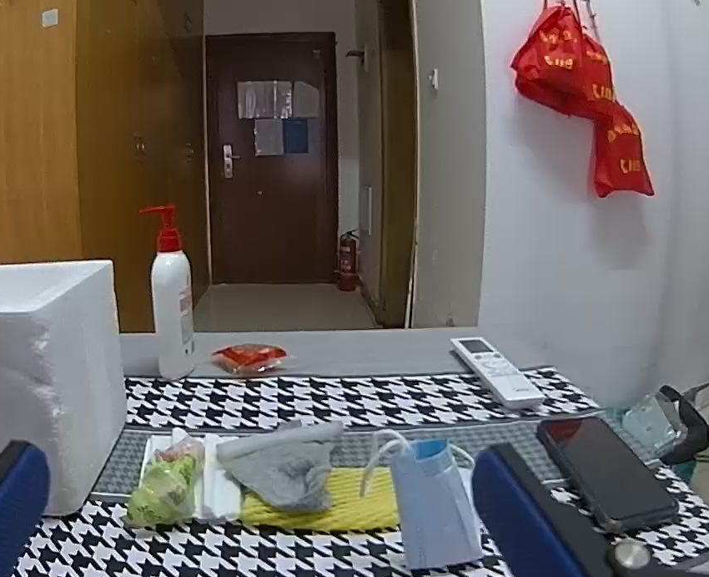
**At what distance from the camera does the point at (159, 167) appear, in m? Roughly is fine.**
Around 2.46m.

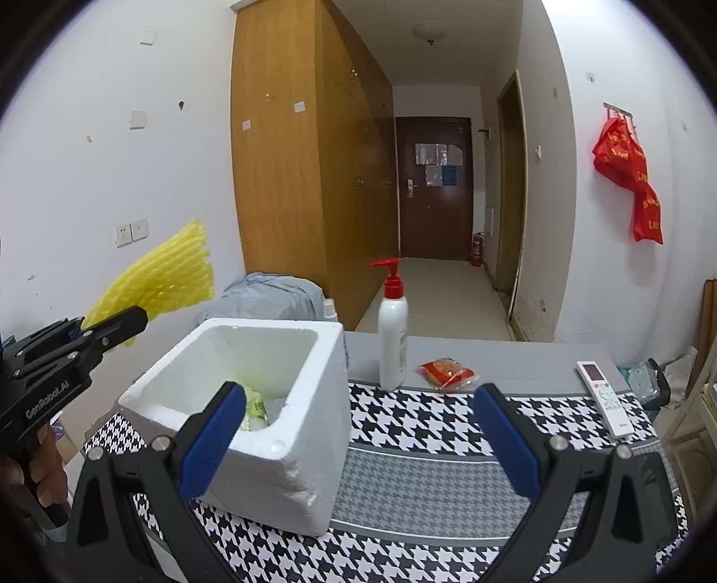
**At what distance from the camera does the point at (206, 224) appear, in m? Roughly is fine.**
Around 1.29m.

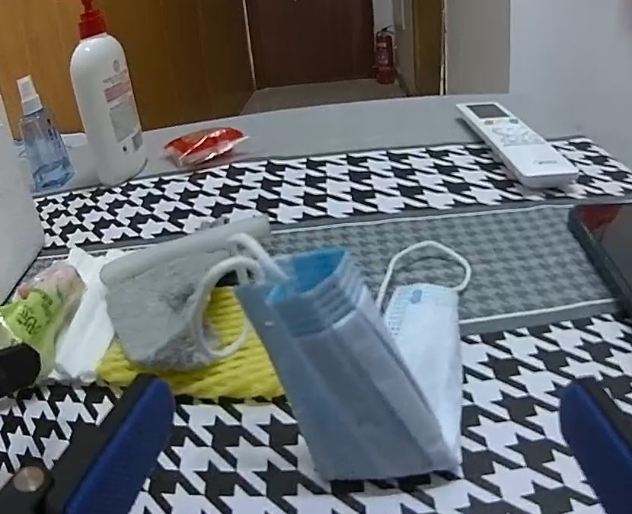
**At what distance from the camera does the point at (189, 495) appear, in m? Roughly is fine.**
Around 0.16m.

